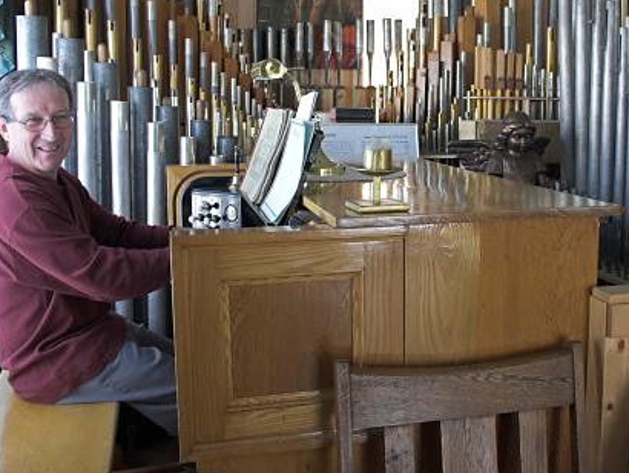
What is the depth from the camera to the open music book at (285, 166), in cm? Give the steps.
Opposite edges: (308, 91), (261, 223)
Physical size across the view ≈ 36.7 cm
Size in pixels = sqrt((308 - 261)^2 + (223 - 91)^2) = 140 px
Focal length ≈ 800 px
Distance from the camera = focal length * physical size / size in pixels = 800 * 36.7 / 140 = 209.7 cm
